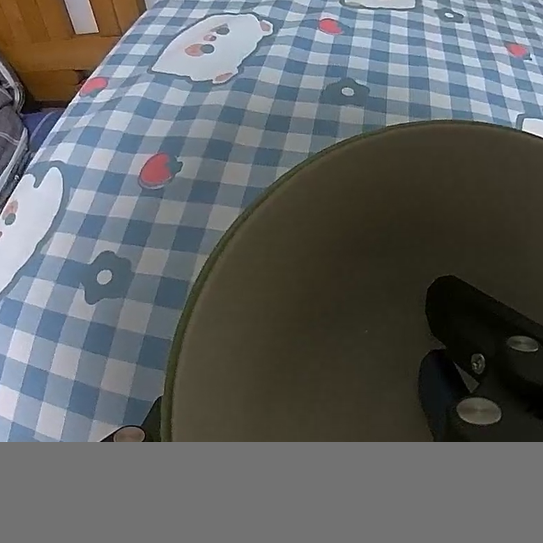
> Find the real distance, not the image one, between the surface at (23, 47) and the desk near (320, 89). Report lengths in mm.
732 millimetres
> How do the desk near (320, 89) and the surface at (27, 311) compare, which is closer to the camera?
The surface at (27, 311)
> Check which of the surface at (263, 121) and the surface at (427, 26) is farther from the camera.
The surface at (427, 26)
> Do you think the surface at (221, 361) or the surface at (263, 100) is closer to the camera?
The surface at (221, 361)
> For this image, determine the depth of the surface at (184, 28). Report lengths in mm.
327 millimetres
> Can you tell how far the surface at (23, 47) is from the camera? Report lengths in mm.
702 millimetres
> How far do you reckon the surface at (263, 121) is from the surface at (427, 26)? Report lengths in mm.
182 millimetres
